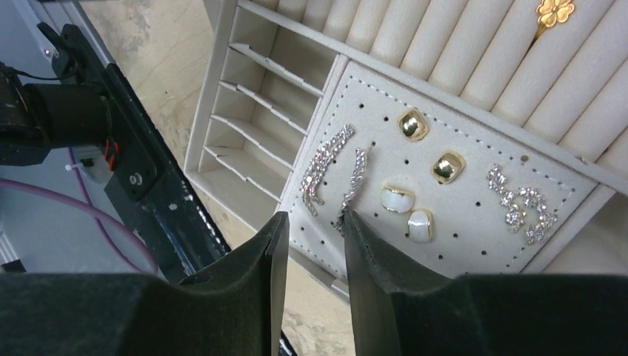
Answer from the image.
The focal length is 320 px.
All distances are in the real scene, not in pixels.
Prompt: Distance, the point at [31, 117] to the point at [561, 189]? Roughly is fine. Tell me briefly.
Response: roughly 38 cm

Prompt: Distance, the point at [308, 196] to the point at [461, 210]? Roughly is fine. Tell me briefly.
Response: roughly 7 cm

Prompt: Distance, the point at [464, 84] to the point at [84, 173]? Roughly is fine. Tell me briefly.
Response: roughly 46 cm

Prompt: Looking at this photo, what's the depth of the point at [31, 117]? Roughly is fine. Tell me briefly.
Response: 27 cm.

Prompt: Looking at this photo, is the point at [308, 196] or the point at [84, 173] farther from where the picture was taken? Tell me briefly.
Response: The farther one is the point at [84, 173].

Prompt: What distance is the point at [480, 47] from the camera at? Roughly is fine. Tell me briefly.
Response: Estimated at 12 cm.

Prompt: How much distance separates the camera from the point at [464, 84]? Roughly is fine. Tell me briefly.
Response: I'd estimate 12 cm.

